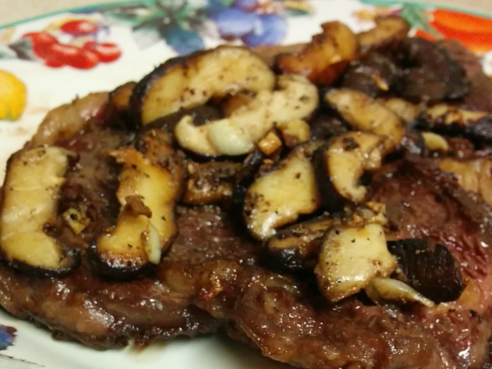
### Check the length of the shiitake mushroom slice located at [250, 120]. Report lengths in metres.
0.052 meters

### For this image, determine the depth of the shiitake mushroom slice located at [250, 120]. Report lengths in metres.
0.358 meters

